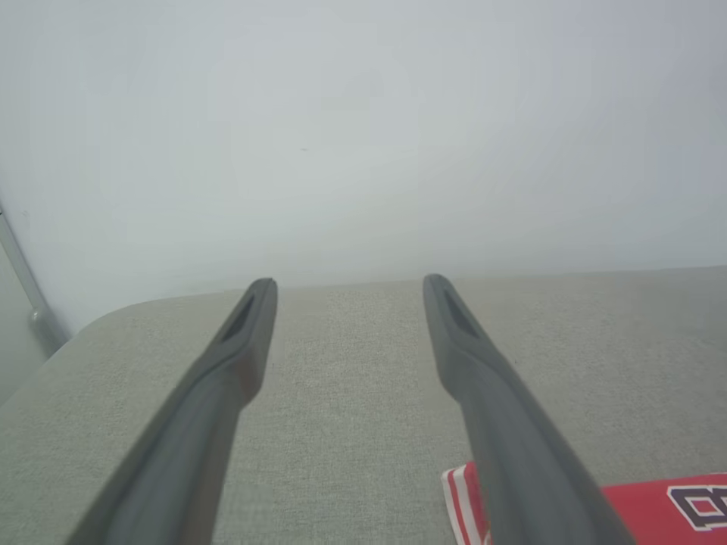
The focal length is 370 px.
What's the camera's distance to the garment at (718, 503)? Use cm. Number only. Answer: 22.3
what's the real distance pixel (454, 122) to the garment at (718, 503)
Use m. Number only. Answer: 0.544
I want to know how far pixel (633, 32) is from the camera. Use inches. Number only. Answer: 21.3
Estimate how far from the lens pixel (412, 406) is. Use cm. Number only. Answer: 31.5
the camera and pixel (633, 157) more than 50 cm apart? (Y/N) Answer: Y.
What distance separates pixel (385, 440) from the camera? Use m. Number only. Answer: 0.287
